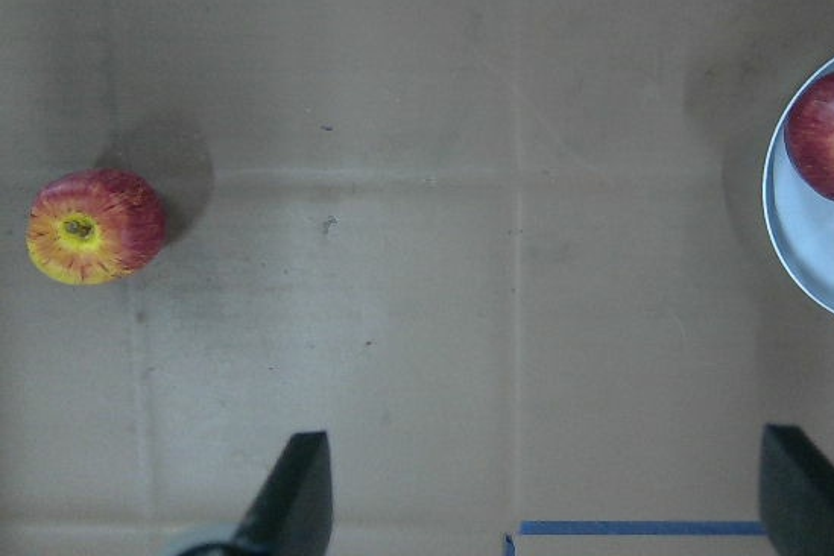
Looking at the image, is the plate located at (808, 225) situated on the gripper's left or right? right
How far must the end effector move forward until its tips are level with the plate? In inches, please. Digits only. 11.1
